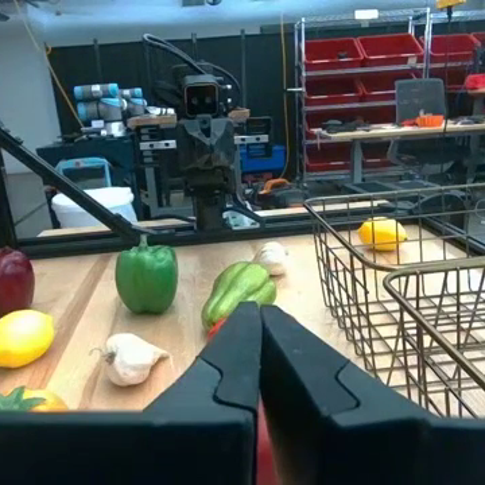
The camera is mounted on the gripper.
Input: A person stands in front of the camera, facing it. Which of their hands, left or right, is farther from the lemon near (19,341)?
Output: left
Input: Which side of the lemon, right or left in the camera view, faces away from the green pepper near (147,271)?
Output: left
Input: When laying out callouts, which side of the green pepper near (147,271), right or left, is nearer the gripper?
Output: right
